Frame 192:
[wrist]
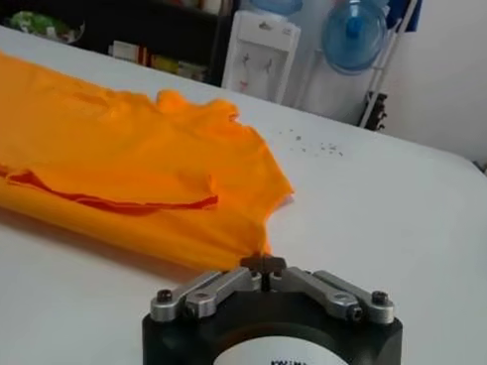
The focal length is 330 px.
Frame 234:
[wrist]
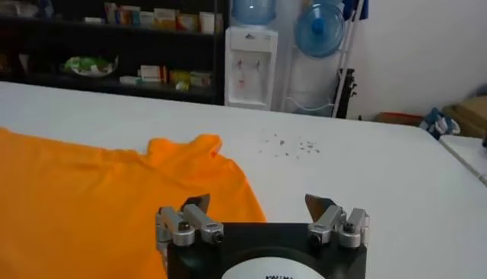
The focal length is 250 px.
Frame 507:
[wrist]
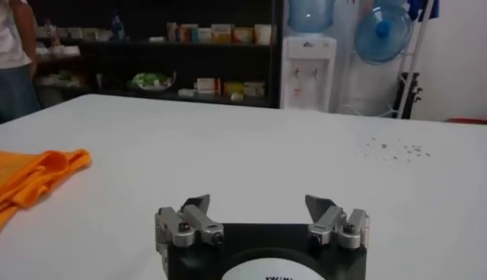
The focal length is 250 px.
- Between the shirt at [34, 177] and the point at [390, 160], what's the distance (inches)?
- 22.1 inches.
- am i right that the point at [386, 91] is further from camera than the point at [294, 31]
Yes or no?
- Yes.
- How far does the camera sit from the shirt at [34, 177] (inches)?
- 14.1 inches.
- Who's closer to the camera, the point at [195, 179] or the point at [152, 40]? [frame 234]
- The point at [195, 179].
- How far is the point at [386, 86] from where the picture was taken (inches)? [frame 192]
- 70.9 inches.
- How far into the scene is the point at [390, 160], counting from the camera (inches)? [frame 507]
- 16.8 inches.
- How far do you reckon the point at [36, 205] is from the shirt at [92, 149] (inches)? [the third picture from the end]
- 4.7 inches.
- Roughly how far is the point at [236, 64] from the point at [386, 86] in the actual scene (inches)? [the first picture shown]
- 34.7 inches.
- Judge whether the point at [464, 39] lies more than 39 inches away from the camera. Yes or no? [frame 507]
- Yes.
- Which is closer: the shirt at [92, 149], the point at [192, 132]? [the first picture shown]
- The shirt at [92, 149].
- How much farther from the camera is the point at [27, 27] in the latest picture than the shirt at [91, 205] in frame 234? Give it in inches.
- 36.5 inches.
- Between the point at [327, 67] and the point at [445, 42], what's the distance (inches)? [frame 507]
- 32.1 inches.
